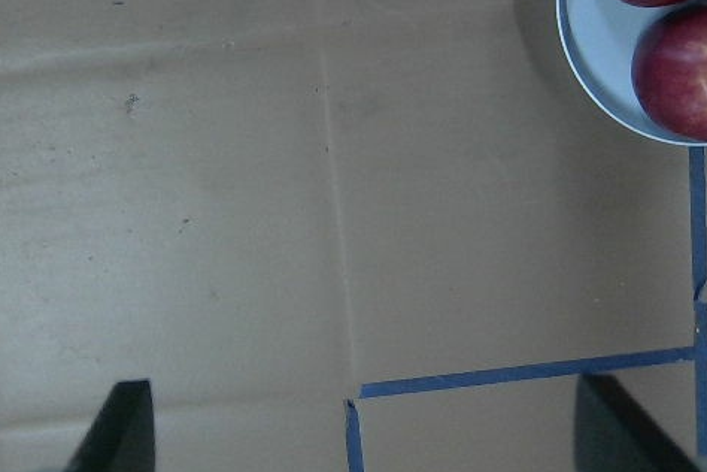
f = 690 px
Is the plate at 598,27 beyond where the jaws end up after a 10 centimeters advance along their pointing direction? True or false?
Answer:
True.
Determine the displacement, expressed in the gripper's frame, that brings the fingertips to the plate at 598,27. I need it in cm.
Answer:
Right: 16.1 centimeters; up: 10.2 centimeters; forward: 27.2 centimeters.
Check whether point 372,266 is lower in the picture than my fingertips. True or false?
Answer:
False.
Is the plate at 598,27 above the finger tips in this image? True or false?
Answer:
True.
